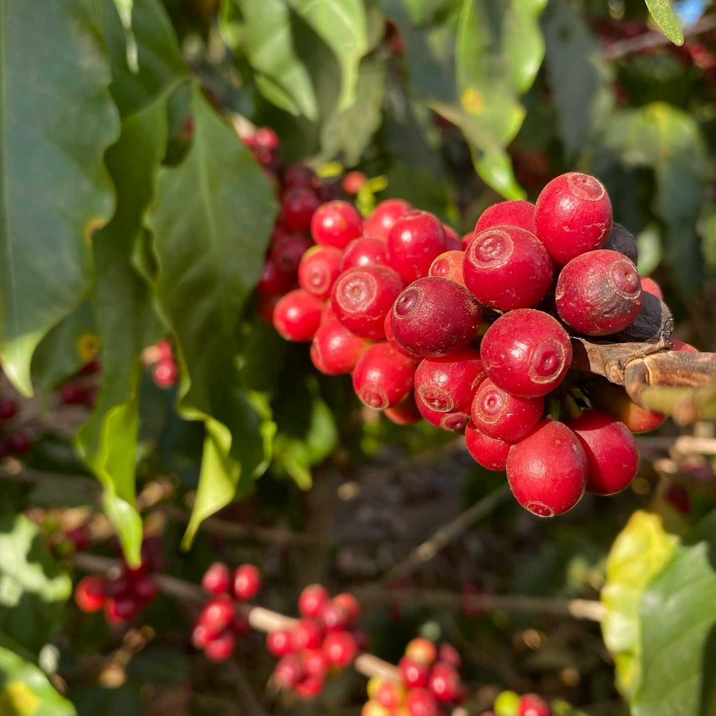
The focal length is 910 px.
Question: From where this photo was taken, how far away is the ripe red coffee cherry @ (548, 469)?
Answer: 0.135 m.

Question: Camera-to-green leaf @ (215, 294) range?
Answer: 0.204 m.

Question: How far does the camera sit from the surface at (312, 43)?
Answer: 0.228 m.

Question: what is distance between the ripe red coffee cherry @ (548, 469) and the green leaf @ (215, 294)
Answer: 0.097 m.

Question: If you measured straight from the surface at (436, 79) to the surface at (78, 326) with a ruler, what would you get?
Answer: 0.105 m.

